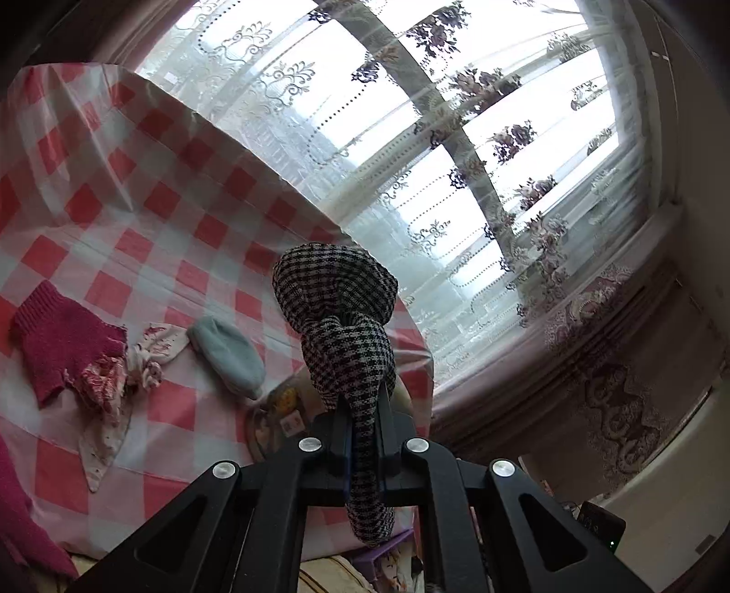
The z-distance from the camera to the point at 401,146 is 580 mm.
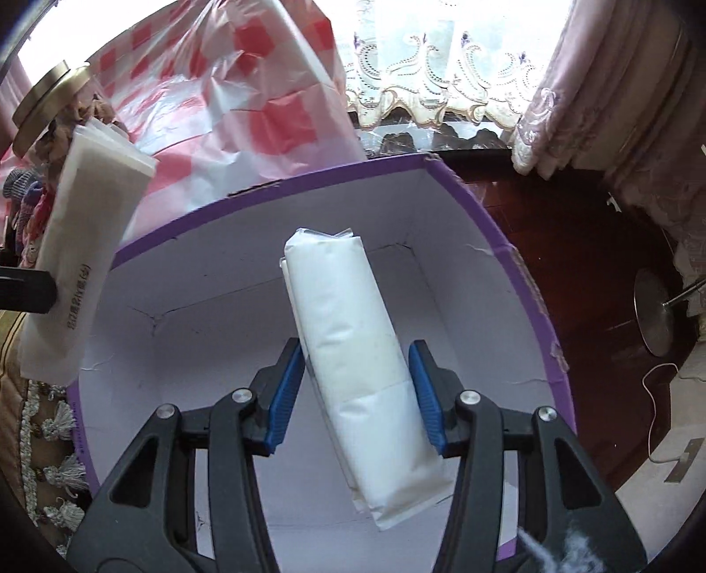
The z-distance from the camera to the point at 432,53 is 535 mm.
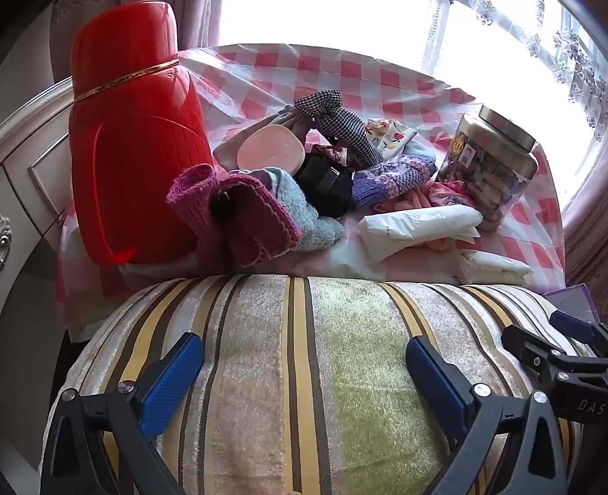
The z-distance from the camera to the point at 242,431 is 70 mm.
